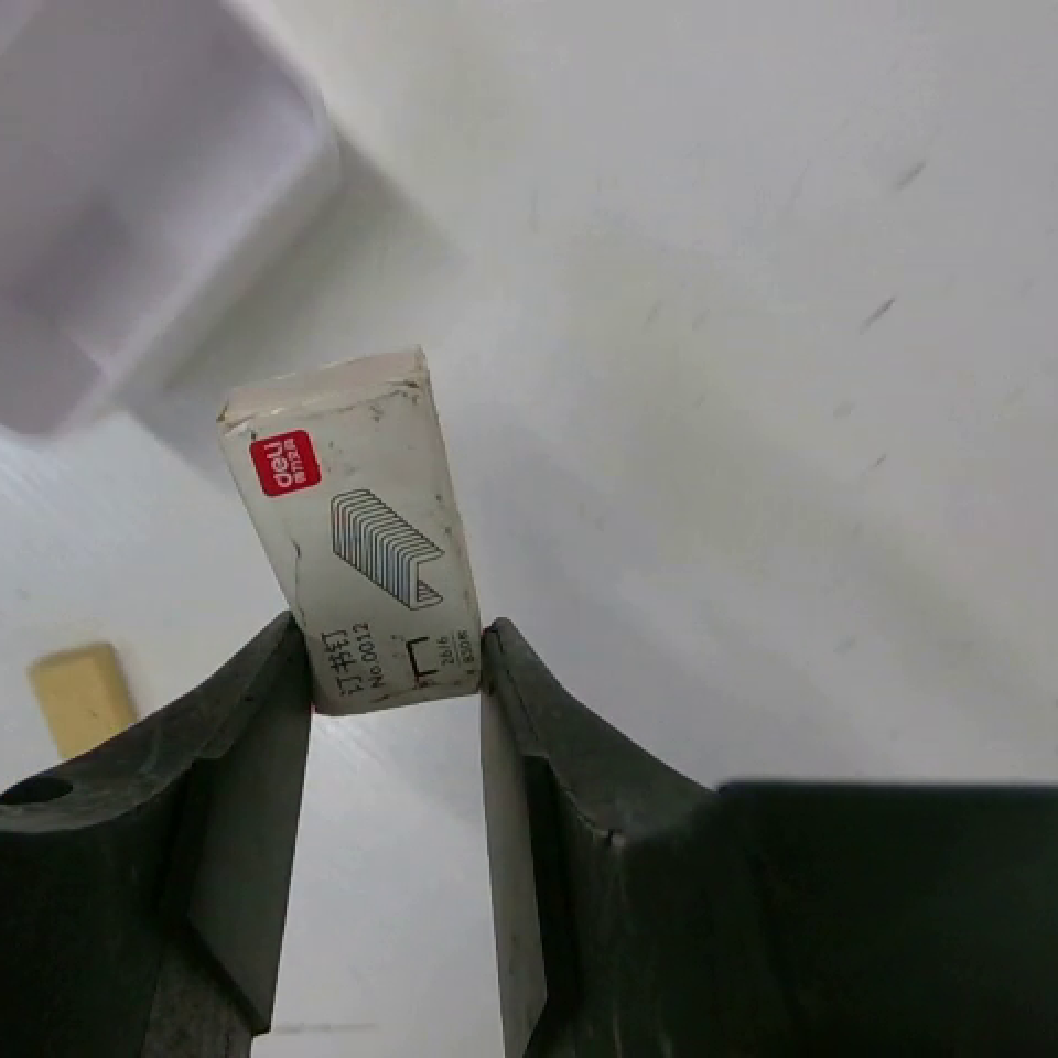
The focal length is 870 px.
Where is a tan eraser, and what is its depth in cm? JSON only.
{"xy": [84, 693], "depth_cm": 26.1}
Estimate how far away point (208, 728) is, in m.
0.093
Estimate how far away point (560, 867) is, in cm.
6.0
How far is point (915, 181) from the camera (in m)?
0.239
